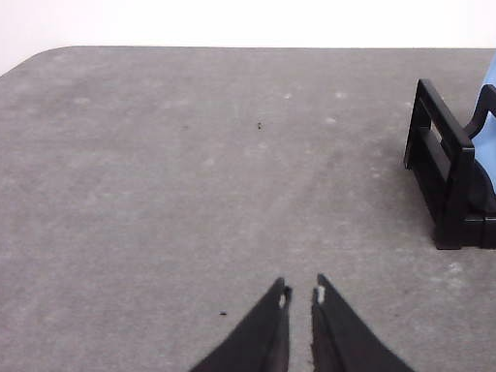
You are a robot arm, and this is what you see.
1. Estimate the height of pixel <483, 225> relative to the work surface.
Its height is 0.017 metres.
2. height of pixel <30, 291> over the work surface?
It's 0.000 metres up.
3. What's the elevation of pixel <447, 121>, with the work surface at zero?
Its height is 0.078 metres.
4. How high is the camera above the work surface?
It's 0.205 metres up.
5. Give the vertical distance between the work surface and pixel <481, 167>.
Its height is 0.026 metres.
